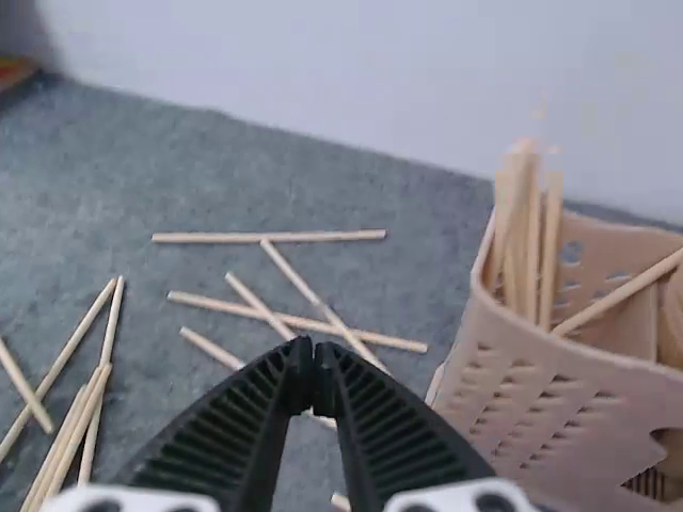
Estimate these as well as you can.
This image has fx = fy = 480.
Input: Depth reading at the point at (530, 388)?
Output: Roughly 20.3 cm.
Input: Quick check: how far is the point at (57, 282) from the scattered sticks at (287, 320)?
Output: I get 17.8 cm.
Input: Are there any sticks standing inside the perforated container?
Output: Yes, there are.
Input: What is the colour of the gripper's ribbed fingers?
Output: The gripper's ribbed fingers are black.
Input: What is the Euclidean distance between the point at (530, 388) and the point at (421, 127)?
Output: Approximately 33.2 cm.
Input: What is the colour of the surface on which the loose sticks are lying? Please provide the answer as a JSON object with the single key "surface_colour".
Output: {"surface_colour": "grey"}
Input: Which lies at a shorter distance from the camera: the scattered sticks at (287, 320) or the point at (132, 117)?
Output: The scattered sticks at (287, 320) is the nearer one.
